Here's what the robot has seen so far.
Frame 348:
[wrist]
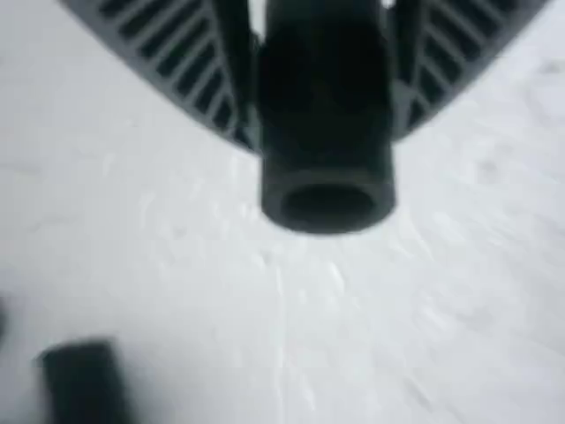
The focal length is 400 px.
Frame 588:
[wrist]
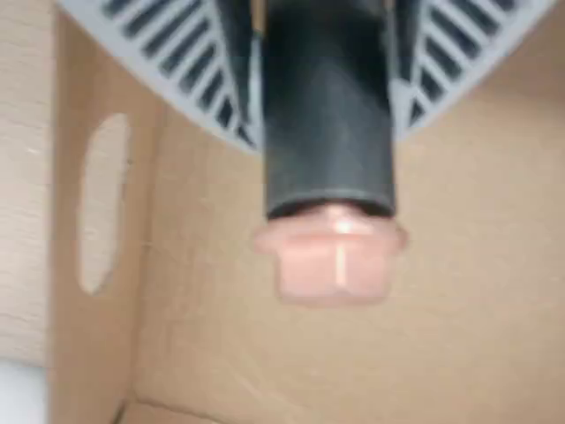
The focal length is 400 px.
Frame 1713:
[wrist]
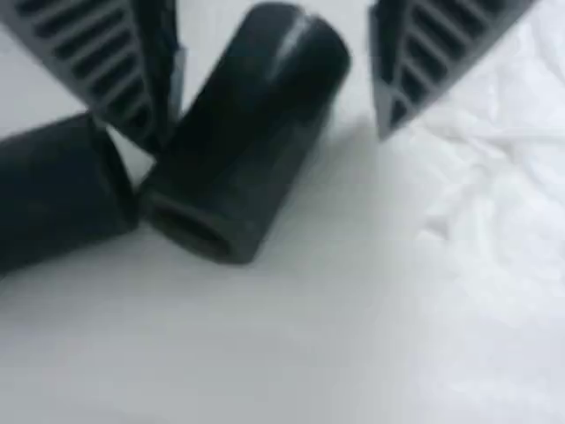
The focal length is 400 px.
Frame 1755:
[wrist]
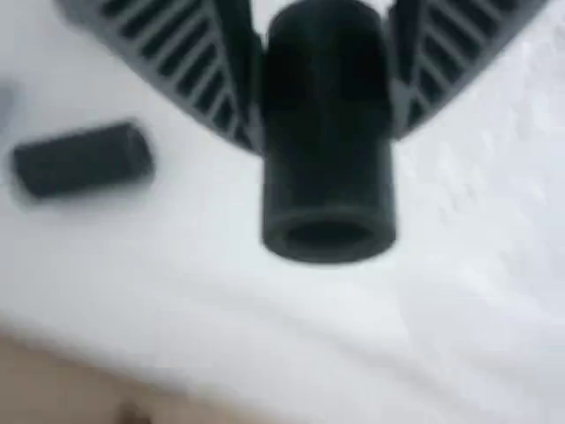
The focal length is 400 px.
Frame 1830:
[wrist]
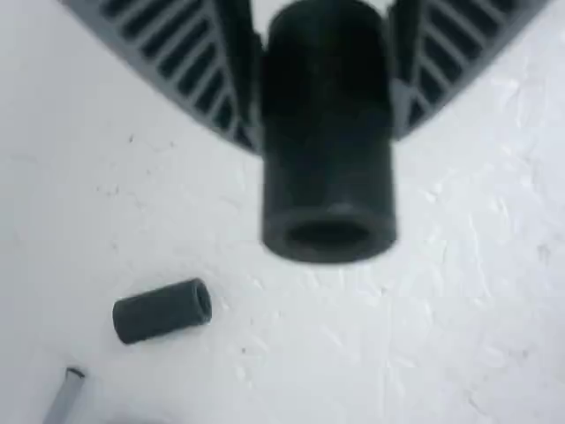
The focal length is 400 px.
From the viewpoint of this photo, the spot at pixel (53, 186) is 32 cm away.
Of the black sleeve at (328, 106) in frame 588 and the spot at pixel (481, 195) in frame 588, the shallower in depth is the black sleeve at (328, 106) in frame 588.
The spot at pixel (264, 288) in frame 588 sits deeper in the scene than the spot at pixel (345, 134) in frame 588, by 10 cm.
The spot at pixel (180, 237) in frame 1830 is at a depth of 31 cm.
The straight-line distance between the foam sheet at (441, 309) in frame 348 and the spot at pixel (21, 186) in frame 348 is 25 cm.
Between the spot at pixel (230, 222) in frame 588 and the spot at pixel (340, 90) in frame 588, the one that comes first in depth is the spot at pixel (340, 90) in frame 588.
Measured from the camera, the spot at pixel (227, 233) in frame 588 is 21 cm away.
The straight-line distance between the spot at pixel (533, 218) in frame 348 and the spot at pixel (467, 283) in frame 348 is 5 cm.
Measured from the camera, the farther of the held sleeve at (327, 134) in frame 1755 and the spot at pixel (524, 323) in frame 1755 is the spot at pixel (524, 323) in frame 1755.
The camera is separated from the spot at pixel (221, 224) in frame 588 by 21 cm.
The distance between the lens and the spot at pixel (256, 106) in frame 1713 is 11 cm.
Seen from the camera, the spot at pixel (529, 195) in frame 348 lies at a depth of 20 cm.
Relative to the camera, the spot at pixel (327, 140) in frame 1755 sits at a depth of 11 cm.
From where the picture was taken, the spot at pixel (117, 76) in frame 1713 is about 9 cm away.
